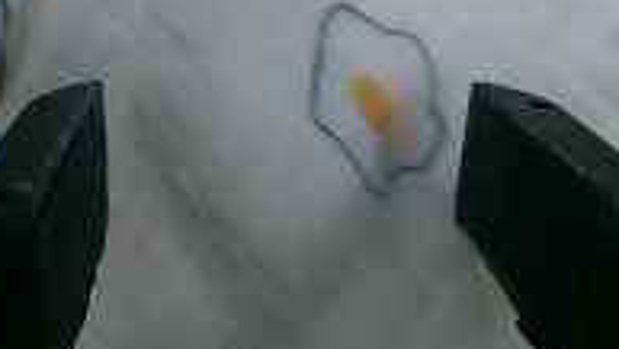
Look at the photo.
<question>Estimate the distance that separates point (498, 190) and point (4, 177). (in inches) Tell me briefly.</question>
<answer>roughly 2.4 inches</answer>
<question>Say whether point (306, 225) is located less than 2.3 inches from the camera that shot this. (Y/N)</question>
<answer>N</answer>
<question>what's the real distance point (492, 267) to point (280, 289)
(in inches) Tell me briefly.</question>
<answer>About 1.7 inches, straight-line.</answer>
